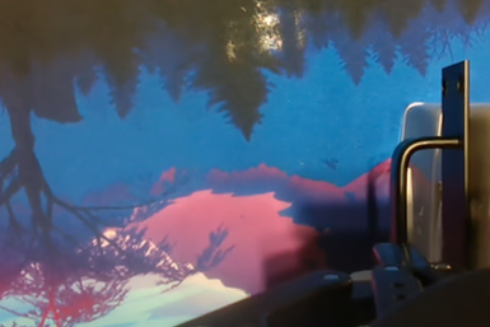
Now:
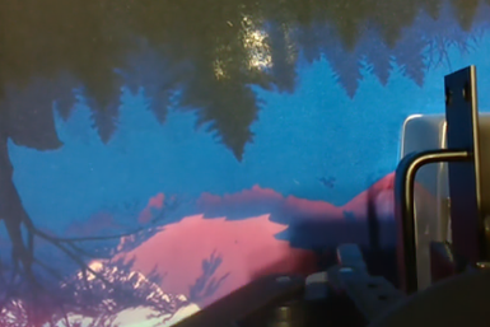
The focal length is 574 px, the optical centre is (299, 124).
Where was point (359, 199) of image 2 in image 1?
[360, 180]
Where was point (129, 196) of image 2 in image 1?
[143, 170]
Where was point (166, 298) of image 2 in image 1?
[174, 266]
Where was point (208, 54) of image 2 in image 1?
[221, 37]
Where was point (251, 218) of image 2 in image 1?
[257, 195]
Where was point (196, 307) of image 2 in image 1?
[204, 277]
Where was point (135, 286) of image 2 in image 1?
[146, 254]
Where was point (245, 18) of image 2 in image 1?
[258, 4]
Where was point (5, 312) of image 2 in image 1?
[24, 273]
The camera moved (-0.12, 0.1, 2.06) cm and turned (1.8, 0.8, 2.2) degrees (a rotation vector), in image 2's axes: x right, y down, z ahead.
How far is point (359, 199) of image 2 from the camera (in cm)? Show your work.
Match in image 1: (360, 180)
Lens distortion: small
Without the rotation = (360, 180) rotated by (-1.8, -0.8, -2.2) degrees = (355, 196)
Shift in x = 355 - 359 = -4 px, too small to triangulate
Depth: about 40.0 cm
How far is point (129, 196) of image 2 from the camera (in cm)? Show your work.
Match in image 1: (143, 170)
Lens distortion: small
Without the rotation = (143, 170) rotated by (-1.8, -0.8, -2.2) degrees = (136, 195)
Shift in x = 136 - 129 = 7 px, too small to triangulate
Depth: about 39.2 cm
